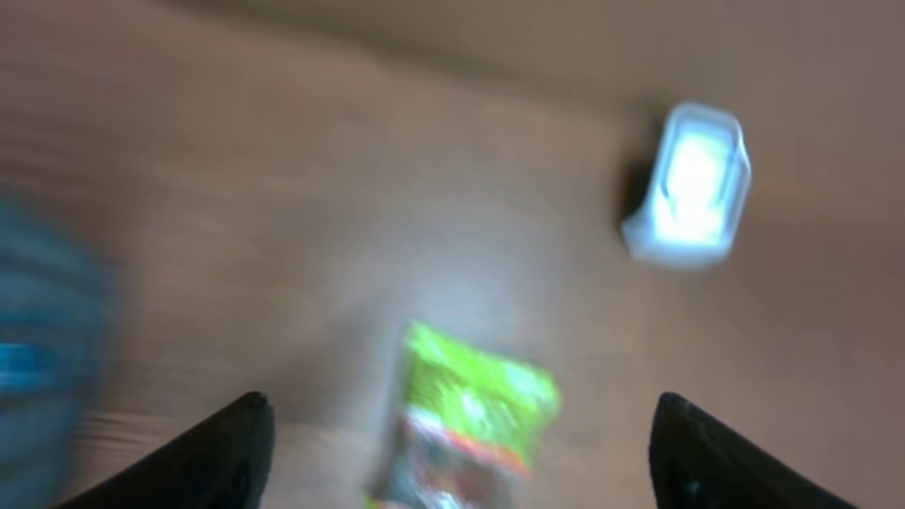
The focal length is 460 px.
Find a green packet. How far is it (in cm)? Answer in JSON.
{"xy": [482, 398], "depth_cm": 44.1}
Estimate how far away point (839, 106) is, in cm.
57.7
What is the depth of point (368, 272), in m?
0.452
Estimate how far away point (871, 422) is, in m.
0.551
